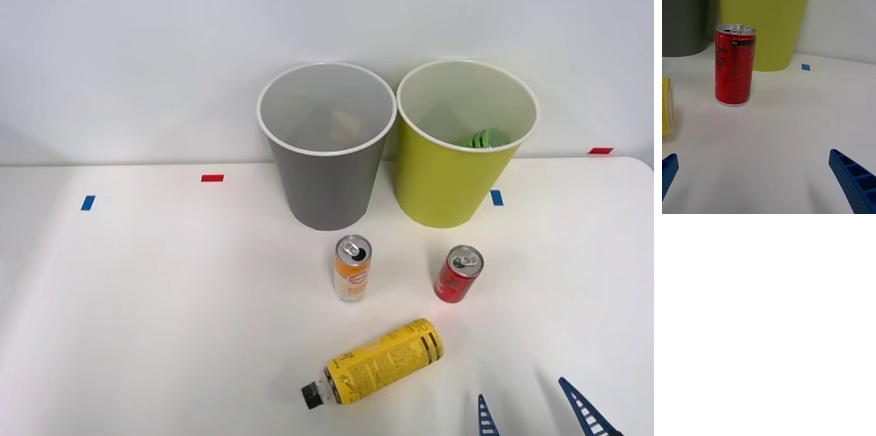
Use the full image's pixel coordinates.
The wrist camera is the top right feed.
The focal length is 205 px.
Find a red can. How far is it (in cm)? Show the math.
Pixel: (735, 65)
Edge pixels: (733, 105), (736, 25)
Apparent size = √((736 − 733)² + (105 − 25)²) = 80 px
Physical size ≈ 11.1 cm
Distance = focal length × physical size / apparent size = 205 × 11.1 / 80 = 28.4 cm
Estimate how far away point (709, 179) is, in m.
0.187
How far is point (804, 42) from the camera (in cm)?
54.7
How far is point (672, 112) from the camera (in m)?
0.223
